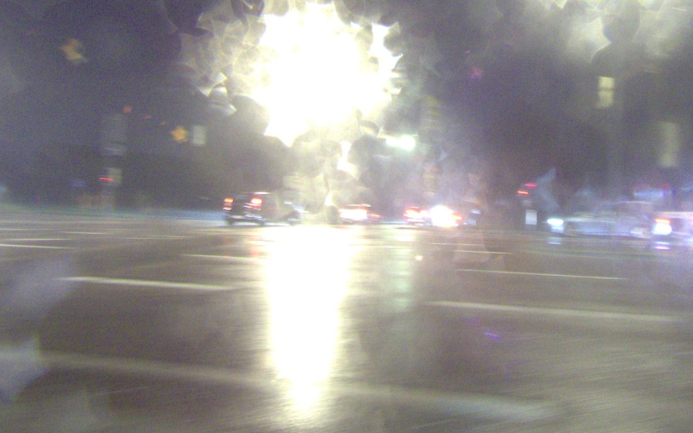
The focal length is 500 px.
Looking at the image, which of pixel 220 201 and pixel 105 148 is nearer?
pixel 220 201

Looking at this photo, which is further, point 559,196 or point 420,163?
point 559,196

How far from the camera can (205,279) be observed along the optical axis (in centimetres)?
820

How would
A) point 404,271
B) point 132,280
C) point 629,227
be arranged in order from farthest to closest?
point 629,227 → point 404,271 → point 132,280

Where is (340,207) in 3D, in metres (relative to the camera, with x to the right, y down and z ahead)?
(-0.34, -0.63, 34.67)

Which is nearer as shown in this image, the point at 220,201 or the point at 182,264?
the point at 182,264

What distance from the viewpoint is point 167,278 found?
818 centimetres

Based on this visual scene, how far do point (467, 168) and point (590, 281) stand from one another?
39.8 m

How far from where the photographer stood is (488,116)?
48520 millimetres

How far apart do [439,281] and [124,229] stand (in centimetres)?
1223

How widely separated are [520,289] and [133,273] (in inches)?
246

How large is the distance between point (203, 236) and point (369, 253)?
18.0ft

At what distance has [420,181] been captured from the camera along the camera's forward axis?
27086mm

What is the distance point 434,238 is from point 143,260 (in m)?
8.49

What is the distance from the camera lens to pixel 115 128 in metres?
37.9

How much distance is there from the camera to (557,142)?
3707 cm

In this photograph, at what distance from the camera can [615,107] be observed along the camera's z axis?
12.9 meters

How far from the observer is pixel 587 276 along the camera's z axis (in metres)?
8.83

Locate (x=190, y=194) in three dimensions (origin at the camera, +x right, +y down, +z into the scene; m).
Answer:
(-20.67, -2.86, 69.86)

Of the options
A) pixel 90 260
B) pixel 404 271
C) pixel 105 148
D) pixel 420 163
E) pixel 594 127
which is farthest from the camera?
pixel 594 127

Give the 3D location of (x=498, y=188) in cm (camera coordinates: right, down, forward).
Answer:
(1241, -218, 3992)

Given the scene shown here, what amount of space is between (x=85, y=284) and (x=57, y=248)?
4.63 meters

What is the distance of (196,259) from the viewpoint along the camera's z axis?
34.0 feet
